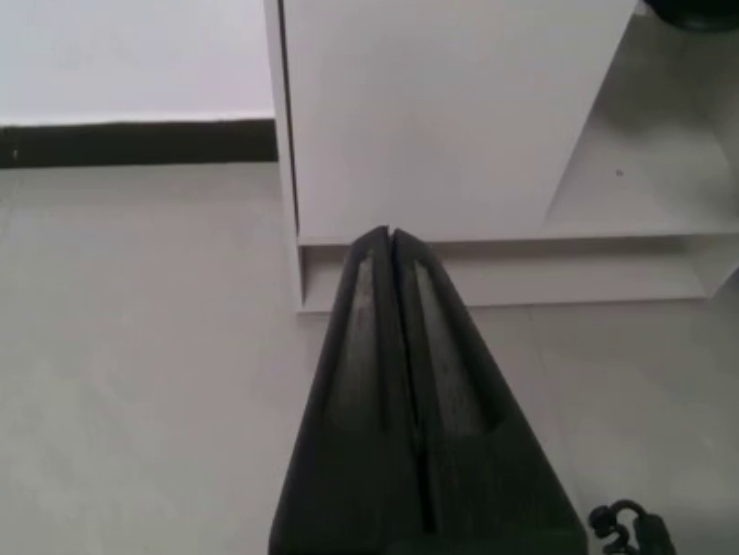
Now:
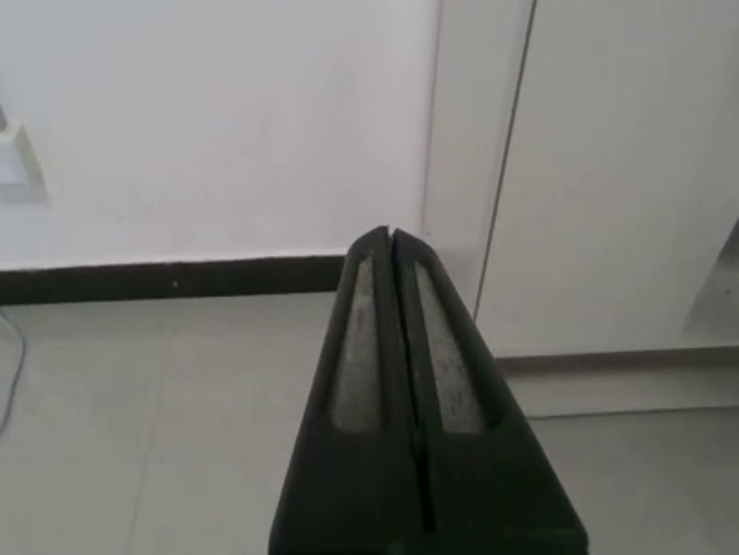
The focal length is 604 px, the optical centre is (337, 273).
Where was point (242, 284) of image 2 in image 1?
[87, 154]
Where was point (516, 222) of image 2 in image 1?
[312, 82]
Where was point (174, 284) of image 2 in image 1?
[8, 154]
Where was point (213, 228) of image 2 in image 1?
[37, 87]
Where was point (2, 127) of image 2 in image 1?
out of view
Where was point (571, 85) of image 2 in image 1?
out of view
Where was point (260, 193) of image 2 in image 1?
[83, 44]
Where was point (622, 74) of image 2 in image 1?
out of view
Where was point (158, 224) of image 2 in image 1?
out of view
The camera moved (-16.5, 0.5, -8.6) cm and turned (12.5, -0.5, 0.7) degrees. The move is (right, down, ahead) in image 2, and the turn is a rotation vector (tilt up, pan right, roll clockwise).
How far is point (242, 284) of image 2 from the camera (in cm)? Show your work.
Same point in image 1: (87, 154)
Lens distortion: small
With the camera's turn undone = (87, 154) rotated by (-12.5, 0.5, -0.7) degrees = (97, 290)
Parallax in x = 97 - 242 = -145 px
Pixels from centre = 97 - 337 = -240 px
Depth = (focal length × move right - pixels from centre × move ahead) / parallax = (604 × (-16.5) - (-240) × (-8.6)) / (-145) = (-9966 - 2064) / (-145) = -12030 / (-145) = 83.0 cm
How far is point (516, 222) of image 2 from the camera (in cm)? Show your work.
Same point in image 1: (312, 82)
Lens distortion: small
With the camera's turn undone = (312, 82) rotated by (-12.5, 0.5, -0.7) degrees = (317, 220)
Parallax in x = 317 - 516 = -199 px
Pixels from centre = 317 - 337 = -20 px
Depth = (focal length × move right - pixels from centre × move ahead) / parallax = (604 × (-16.5) - (-20) × (-8.6)) / (-199) = (-9966 - 172) / (-199) = -10138 / (-199) = 50.9 cm
